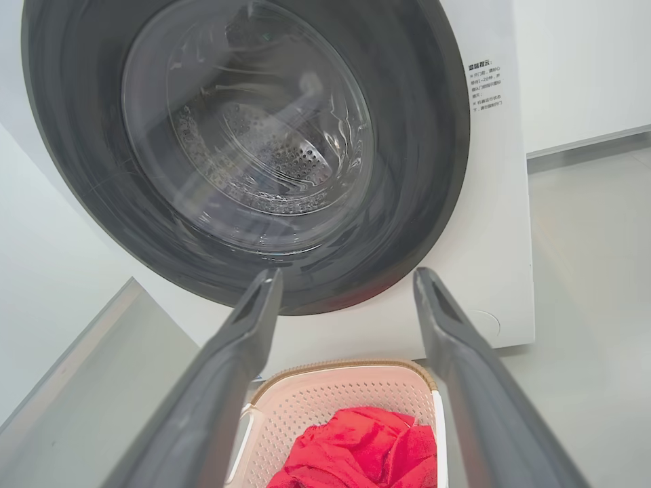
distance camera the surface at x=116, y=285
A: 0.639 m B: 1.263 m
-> B
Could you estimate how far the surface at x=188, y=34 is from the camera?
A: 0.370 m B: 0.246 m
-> A
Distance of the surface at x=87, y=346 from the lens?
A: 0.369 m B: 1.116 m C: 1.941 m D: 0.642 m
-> B
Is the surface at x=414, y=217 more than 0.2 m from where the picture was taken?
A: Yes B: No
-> A
